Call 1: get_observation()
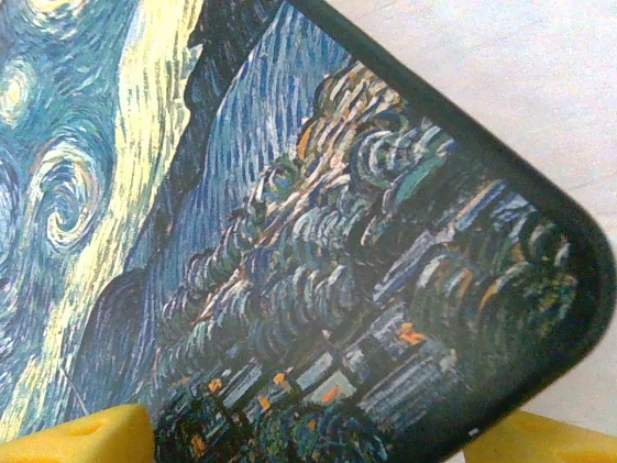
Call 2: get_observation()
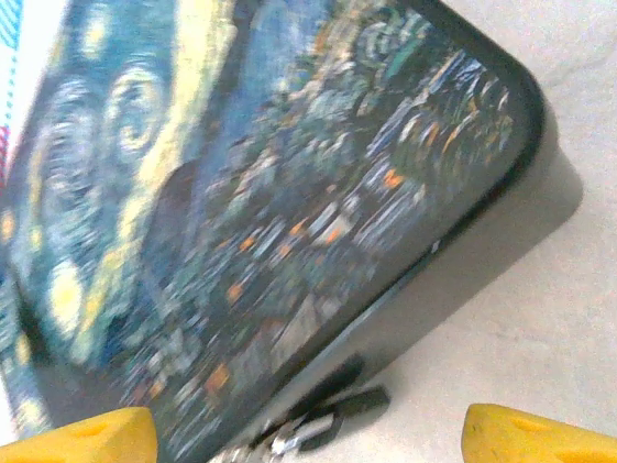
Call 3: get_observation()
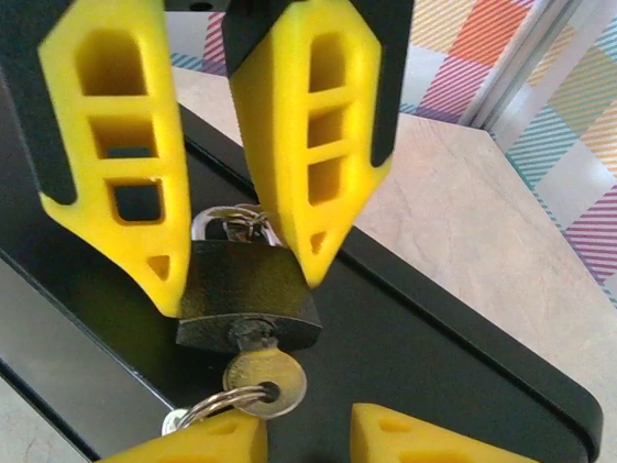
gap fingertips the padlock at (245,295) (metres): 0.03
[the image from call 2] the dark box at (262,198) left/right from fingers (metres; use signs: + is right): -0.01
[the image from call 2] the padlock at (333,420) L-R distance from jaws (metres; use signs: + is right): +0.01
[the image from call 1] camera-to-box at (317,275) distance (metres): 0.08
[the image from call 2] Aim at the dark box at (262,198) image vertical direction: up
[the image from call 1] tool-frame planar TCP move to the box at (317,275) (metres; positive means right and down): (+0.00, -0.04)
